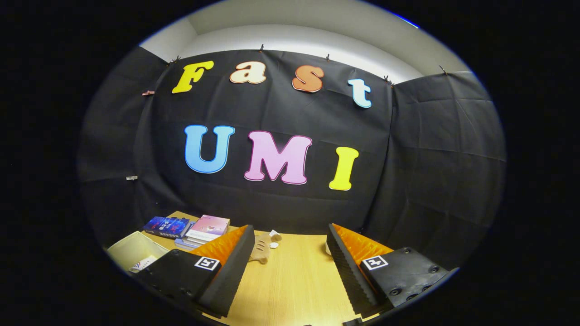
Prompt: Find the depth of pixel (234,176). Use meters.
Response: 0.841 meters

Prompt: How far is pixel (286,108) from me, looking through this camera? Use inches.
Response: 33.5 inches

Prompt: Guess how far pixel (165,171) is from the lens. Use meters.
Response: 0.771 meters

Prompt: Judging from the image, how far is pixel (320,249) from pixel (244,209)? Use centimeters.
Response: 52.5 centimeters

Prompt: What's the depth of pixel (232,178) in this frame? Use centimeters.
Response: 84.0 centimeters

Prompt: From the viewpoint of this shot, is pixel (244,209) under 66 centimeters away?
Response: Nope

